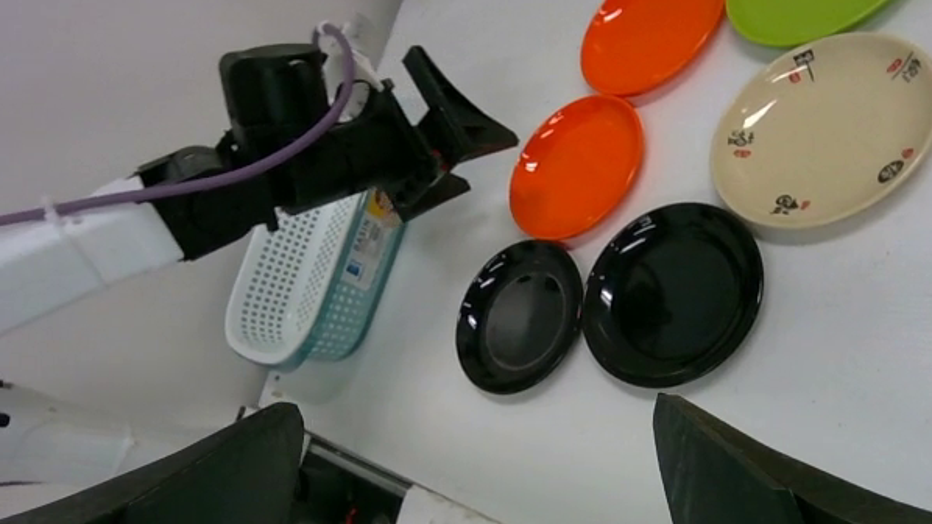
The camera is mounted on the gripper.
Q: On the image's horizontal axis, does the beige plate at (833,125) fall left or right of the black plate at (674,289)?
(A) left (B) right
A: (B) right
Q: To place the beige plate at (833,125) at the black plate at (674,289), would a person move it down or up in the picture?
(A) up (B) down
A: (B) down
